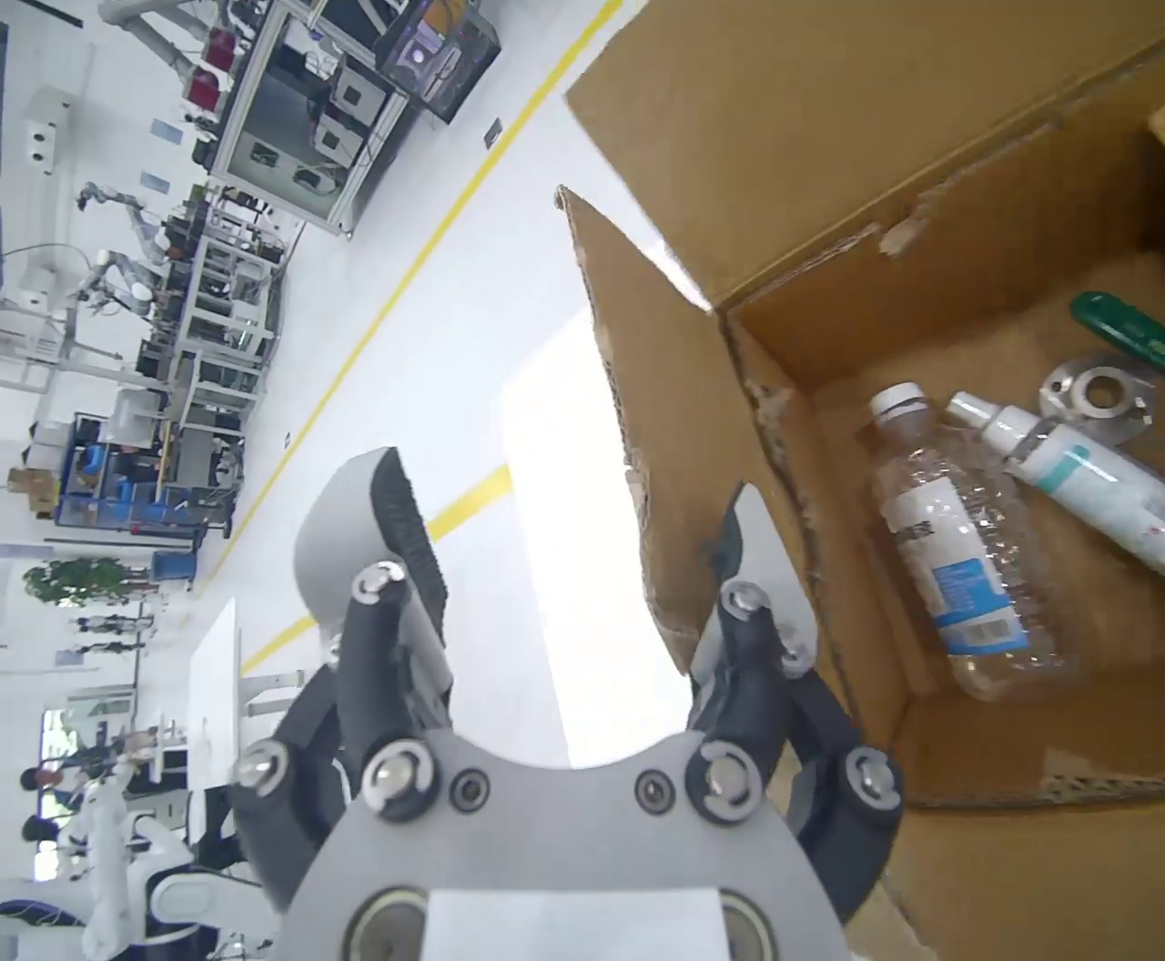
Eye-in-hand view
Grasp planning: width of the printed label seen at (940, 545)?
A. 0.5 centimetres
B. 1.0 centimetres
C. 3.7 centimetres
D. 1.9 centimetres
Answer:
C.
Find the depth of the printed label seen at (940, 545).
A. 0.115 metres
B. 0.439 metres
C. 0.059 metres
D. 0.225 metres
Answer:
D.
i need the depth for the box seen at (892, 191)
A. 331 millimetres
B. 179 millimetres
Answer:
B.
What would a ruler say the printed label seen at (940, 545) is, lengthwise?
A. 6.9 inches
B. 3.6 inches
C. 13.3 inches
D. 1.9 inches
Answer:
B.
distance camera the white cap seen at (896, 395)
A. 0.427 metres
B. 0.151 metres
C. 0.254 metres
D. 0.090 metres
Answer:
C.
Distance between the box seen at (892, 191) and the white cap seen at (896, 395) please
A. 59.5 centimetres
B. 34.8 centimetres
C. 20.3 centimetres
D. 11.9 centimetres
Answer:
D.
